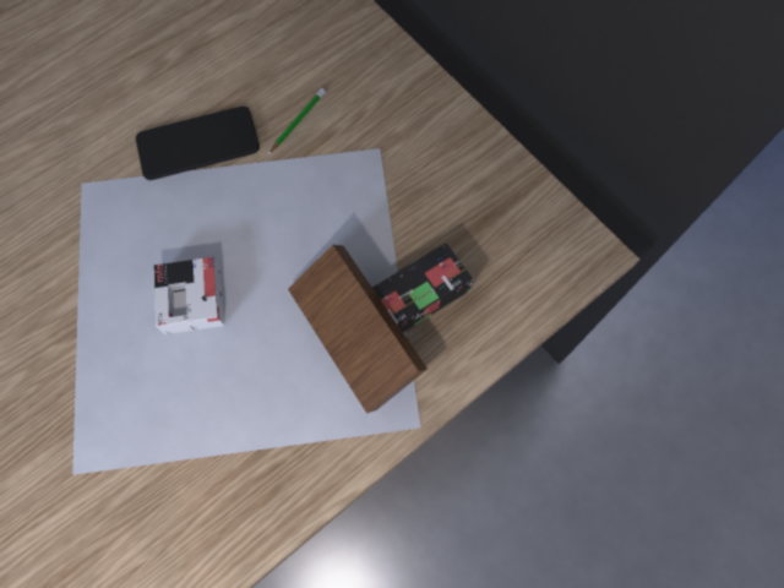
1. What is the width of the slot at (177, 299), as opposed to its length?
Approx. 2 centimetres
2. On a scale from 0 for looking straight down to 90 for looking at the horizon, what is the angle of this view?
Approx. 20 degrees
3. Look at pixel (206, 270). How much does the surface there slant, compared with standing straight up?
Approx. 90 degrees
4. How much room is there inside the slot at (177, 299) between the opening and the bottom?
Approx. 2 centimetres
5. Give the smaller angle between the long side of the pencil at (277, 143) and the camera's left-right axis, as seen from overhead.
Approx. 55 degrees
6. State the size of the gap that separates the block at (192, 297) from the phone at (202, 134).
Approx. 13 centimetres
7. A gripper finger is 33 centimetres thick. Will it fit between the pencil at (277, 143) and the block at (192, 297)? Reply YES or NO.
NO
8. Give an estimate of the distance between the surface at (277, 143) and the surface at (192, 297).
Approx. 24 centimetres
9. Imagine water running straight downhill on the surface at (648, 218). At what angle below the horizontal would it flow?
Approx. 90 degrees
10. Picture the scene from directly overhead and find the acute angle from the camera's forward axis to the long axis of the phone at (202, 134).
Approx. 74 degrees
